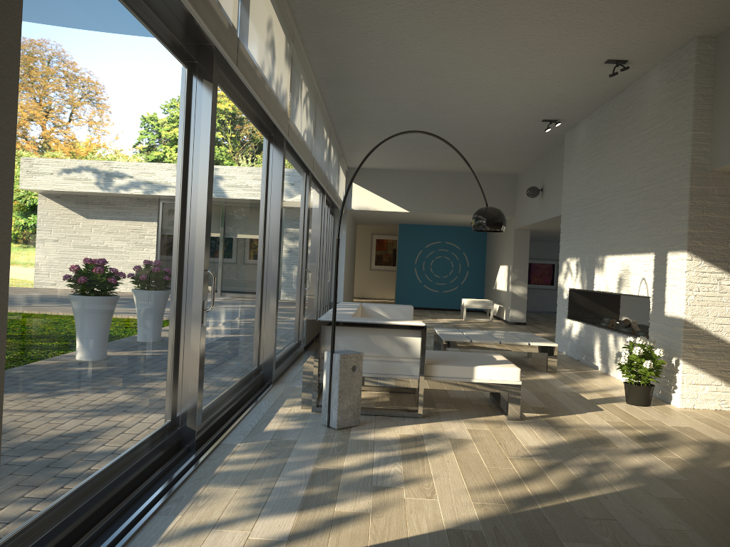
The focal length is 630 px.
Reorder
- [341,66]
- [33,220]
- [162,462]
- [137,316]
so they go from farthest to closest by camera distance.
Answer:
[341,66]
[162,462]
[137,316]
[33,220]

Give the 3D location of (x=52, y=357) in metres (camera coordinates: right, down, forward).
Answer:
(-1.06, 0.31, 2.15)

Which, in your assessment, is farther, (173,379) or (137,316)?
(173,379)

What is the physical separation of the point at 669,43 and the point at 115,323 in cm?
500

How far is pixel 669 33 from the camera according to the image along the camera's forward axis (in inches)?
203

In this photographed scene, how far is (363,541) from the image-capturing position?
2375mm

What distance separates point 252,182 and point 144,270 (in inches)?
77.3

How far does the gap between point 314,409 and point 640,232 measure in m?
3.71

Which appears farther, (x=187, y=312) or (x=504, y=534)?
(x=187, y=312)

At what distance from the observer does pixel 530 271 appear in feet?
56.9

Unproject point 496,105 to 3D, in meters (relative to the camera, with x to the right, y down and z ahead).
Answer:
(1.59, -1.93, 7.62)

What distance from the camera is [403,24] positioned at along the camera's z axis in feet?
17.1

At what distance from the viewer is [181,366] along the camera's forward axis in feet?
11.3

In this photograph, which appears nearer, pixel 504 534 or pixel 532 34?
pixel 504 534

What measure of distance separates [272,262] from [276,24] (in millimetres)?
1877

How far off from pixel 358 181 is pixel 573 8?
331 inches

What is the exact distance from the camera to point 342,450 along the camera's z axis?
11.6 ft

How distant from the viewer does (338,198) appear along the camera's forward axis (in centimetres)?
1119

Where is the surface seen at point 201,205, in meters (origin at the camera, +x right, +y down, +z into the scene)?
(-0.89, -0.33, 3.44)

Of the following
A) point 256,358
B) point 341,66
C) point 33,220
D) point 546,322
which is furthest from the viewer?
point 546,322

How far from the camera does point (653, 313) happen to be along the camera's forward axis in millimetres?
5733

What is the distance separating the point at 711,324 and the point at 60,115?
5009 mm

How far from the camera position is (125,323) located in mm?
2745
